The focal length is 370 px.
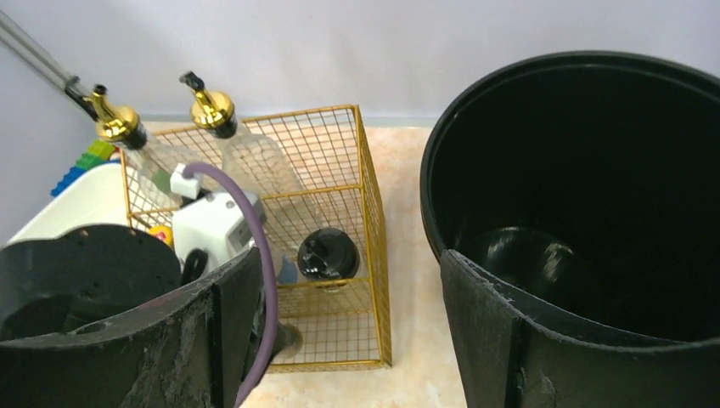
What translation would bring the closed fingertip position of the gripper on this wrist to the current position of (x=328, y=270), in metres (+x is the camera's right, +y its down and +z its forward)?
(-0.028, 0.044, 0.219)

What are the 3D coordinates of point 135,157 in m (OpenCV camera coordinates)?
(-0.207, -0.045, 0.336)

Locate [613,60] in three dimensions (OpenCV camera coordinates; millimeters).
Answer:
(197, -114, 283)

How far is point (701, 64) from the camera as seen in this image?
47.3 centimetres

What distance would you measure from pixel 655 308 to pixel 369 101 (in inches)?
19.24

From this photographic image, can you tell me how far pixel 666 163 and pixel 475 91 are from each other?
172mm

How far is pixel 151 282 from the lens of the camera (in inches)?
7.14

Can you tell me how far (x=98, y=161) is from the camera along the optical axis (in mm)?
671

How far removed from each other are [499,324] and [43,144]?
35.85 inches

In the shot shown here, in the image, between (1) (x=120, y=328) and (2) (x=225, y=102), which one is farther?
(2) (x=225, y=102)

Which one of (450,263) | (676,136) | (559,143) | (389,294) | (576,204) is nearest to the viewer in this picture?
(450,263)

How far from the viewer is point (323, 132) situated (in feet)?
2.171

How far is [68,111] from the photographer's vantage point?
2.450 ft

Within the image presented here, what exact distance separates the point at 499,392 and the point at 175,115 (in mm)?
837

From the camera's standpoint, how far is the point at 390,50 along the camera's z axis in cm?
54.5

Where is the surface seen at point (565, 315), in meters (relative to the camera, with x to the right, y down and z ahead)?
(0.048, 0.025, 0.084)

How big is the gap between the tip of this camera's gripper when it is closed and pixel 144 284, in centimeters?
10.7

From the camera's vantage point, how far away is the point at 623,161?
1.106ft

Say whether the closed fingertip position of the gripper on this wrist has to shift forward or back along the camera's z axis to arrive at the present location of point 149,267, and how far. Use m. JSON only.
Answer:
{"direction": "forward", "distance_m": 0.035}

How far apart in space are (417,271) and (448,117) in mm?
271

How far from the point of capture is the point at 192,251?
0.786 feet

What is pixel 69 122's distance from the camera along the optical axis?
0.751 metres

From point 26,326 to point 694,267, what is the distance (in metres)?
0.427

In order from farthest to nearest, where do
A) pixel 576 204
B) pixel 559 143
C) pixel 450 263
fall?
pixel 576 204 → pixel 559 143 → pixel 450 263

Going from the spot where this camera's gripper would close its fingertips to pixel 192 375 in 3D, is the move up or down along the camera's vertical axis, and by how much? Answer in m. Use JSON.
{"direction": "down", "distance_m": 0.020}

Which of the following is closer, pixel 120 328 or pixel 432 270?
pixel 120 328
